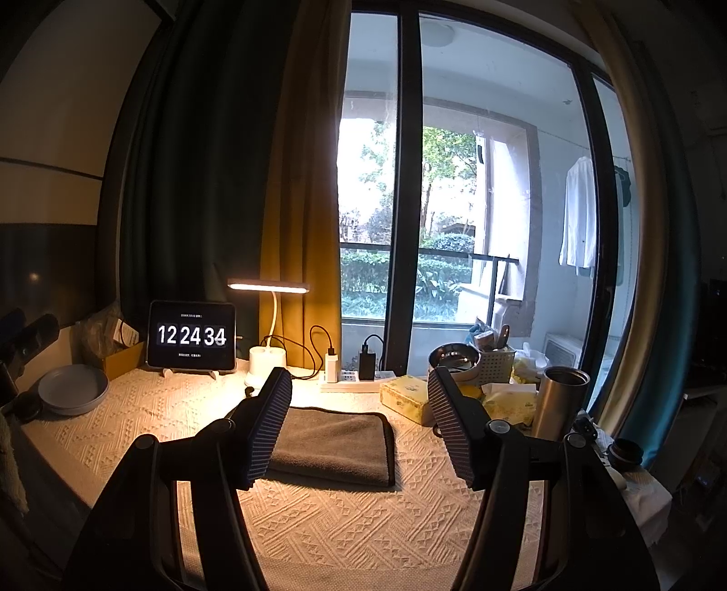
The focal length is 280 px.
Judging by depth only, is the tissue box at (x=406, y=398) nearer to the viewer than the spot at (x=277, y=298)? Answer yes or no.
yes
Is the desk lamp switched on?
Yes, the desk lamp is switched on.
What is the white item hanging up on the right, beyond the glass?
It is a white piece of clothing that looks like a shirt.
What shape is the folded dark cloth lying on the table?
The folded dark cloth is roughly rectangular.
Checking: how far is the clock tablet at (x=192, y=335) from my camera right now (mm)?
624 mm
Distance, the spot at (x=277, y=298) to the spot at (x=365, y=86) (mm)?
749 mm
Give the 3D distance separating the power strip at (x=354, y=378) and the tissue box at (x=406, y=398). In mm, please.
175 mm
